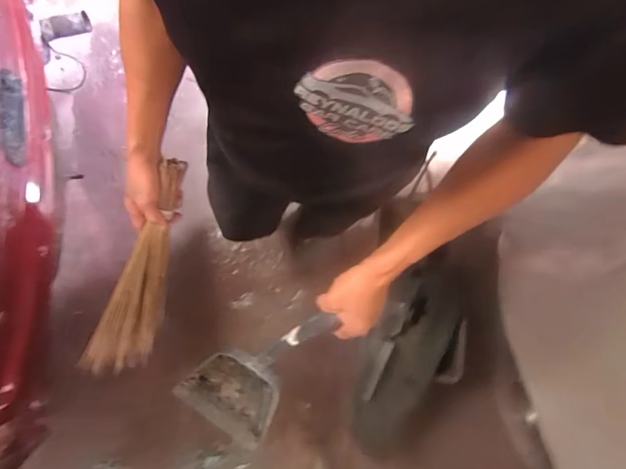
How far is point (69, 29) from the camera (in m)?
1.17
